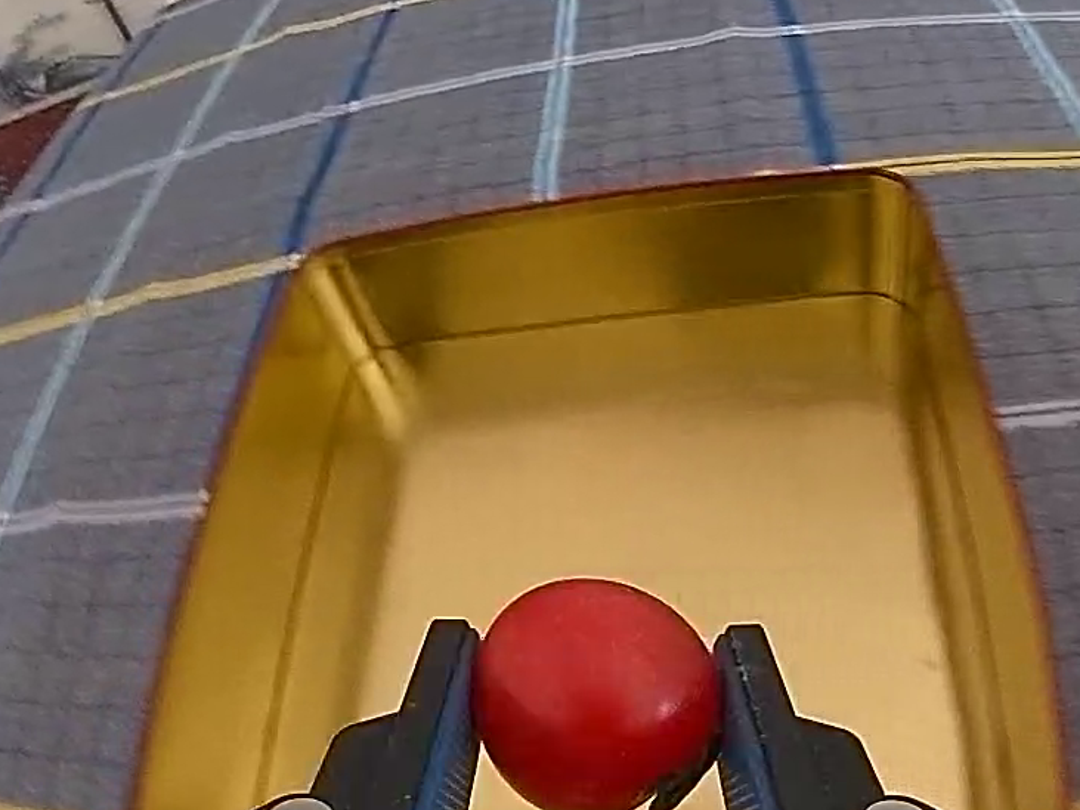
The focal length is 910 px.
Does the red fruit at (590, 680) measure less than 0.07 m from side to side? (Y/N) Y
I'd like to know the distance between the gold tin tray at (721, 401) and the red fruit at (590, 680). 0.159 m
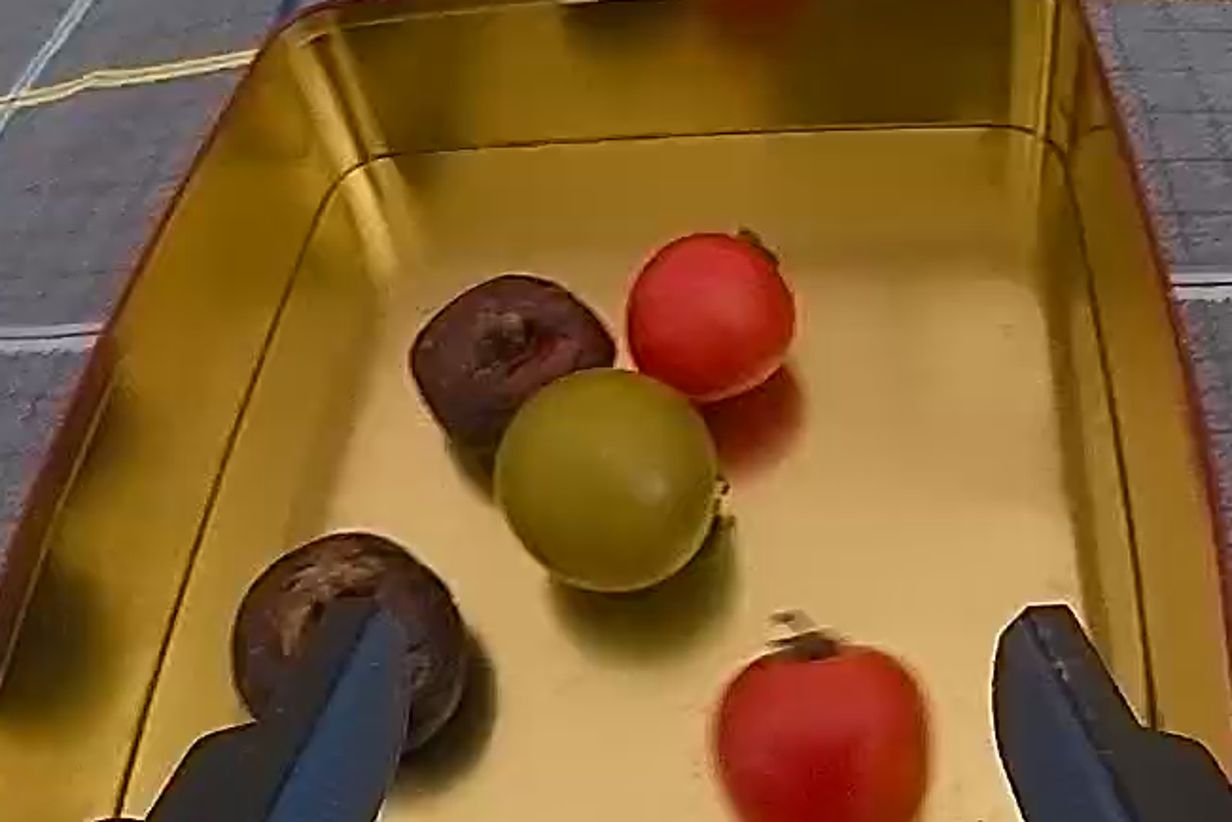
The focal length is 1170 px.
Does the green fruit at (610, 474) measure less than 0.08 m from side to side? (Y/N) Y
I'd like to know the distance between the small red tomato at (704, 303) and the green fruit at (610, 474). 0.040 m
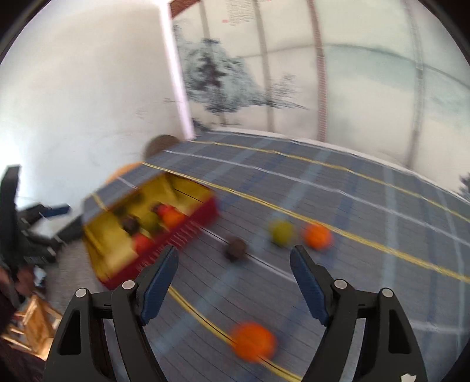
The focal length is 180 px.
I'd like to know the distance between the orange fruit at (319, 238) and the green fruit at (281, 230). 0.055 m
